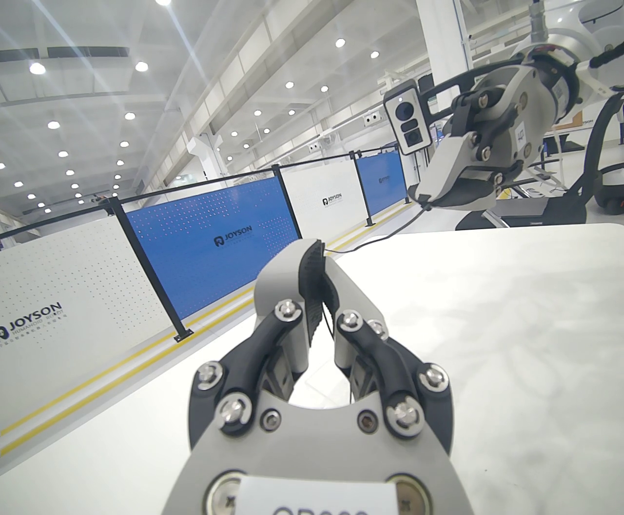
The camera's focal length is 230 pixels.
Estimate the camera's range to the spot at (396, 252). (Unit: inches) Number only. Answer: 23.8
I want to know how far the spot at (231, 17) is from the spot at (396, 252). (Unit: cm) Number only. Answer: 539.6
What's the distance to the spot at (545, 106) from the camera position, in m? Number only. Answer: 0.174
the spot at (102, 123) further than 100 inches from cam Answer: yes
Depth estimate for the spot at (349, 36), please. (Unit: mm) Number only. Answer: 4376
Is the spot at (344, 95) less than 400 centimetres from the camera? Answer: no
